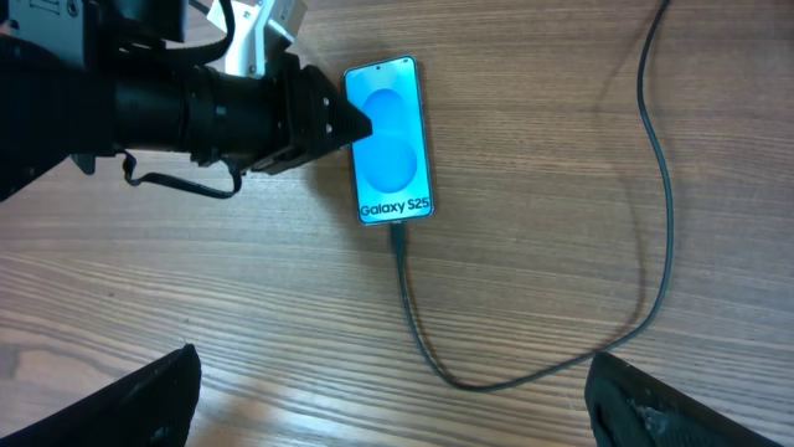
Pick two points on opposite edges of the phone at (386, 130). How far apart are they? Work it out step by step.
Real size ≈ 14.6 cm
Endpoints: (378, 63), (397, 220)
Apparent size = √((397 - 378)² + (220 - 63)²) = 158 px
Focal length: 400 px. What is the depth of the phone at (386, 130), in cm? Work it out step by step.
Distance = focal length × real size / apparent size = 400 × 14.6 / 158 = 37.0 cm
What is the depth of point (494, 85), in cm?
35.2
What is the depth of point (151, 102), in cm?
22.3
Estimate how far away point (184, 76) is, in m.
0.238
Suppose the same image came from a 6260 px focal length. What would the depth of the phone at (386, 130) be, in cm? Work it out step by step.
Distance = focal length × real size / apparent size = 6260 × 14.6 / 158 = 578.5 cm
